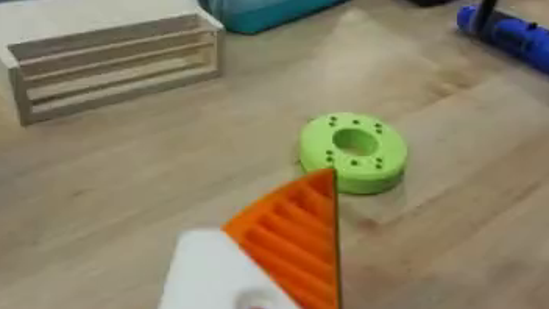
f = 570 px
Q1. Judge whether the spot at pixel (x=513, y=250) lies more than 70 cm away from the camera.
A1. no

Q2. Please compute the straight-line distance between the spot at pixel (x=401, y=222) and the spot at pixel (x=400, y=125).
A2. 13.2 cm

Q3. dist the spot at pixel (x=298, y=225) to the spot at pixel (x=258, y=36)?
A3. 50.2 cm

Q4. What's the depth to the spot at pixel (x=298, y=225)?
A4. 15.9 cm

